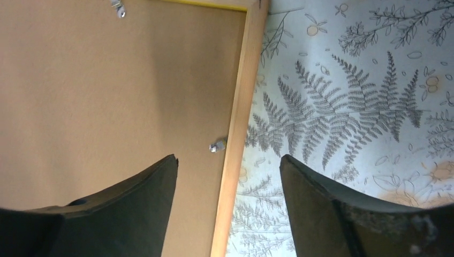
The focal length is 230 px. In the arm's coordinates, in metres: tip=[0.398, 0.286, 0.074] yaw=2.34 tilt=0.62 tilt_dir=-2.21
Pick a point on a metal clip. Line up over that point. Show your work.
Metal clip: pixel (120, 12)
Going straight down, the gripper lands at: (236, 132)
Gap right in the picture ≈ -0.099 m
Gap up in the picture ≈ 0.104 m
Picture right, in the arm's axes = (cos(yaw), sin(yaw)) = (cos(2.34), sin(2.34)) = (-0.696, 0.718)
Picture up, in the arm's axes = (-sin(yaw), cos(yaw)) = (-0.718, -0.696)
Move = gap right × picture right + gap up × picture up = -0.099 × (-0.696, 0.718) + 0.104 × (-0.718, -0.696) = (-0.006, -0.143) m
New position = tip + move = (0.398, 0.286) + (-0.006, -0.143) = (0.392, 0.143) m
Distance to move = √((-0.006)² + (-0.143)²) = 0.143 m
Lined up to begin with (within 0.02 m)? 0.143 ≥ 0.02, so no
